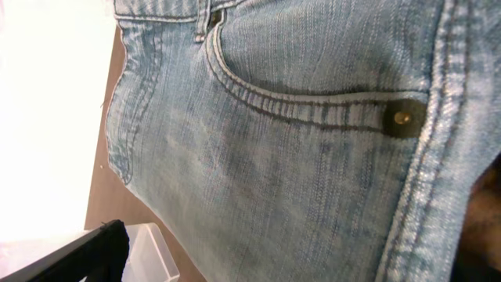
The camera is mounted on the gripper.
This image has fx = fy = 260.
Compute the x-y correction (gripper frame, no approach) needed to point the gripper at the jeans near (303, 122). 2 cm right, 4 cm up
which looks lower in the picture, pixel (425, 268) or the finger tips pixel (425, 268)
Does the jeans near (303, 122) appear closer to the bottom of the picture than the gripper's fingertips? no
